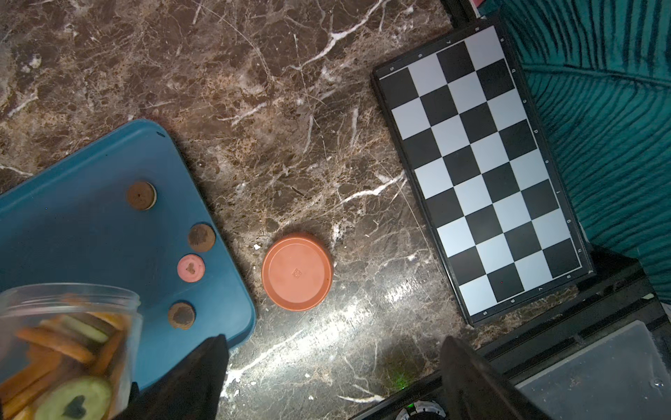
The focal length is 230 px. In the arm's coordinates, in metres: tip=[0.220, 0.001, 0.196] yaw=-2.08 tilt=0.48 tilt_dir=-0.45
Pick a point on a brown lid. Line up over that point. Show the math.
Brown lid: at (297, 272)
Going straight down, the gripper lands at: (338, 263)
Error right in the picture: about -0.044 m
Error up in the picture: about -0.007 m
Picture right, in the arm's axes = (cos(yaw), sin(yaw)) = (cos(-2.08), sin(-2.08)) = (-0.487, -0.873)
Picture up, in the arm's axes = (-sin(yaw), cos(yaw)) = (0.873, -0.487)
Move = error right * picture right + error up * picture up = -0.044 * (-0.487, -0.873) + (-0.007) * (0.873, -0.487) = (0.015, 0.042) m
Target = tip + move = (0.220, 0.001) + (0.015, 0.042) = (0.235, 0.043) m
Distance to move = sqrt(0.015^2 + 0.042^2) = 0.045 m
Lined up already (within 0.02 m)? 0.045 >= 0.02, so no
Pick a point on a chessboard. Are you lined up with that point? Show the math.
Chessboard: at (479, 174)
Going straight down, the gripper lands at: (338, 263)
Error right in the picture: about 0.149 m
Error up in the picture: about 0.095 m
Picture right, in the arm's axes = (cos(yaw), sin(yaw)) = (cos(-2.08), sin(-2.08)) = (-0.487, -0.873)
Picture up, in the arm's axes = (-sin(yaw), cos(yaw)) = (0.873, -0.487)
Move = error right * picture right + error up * picture up = 0.149 * (-0.487, -0.873) + 0.095 * (0.873, -0.487) = (0.010, -0.176) m
Target = tip + move = (0.220, 0.001) + (0.010, -0.176) = (0.230, -0.175) m
Distance to move = sqrt(0.010^2 + (-0.176)^2) = 0.176 m
Lined up (within 0.02 m)? 0.176 >= 0.02, so no
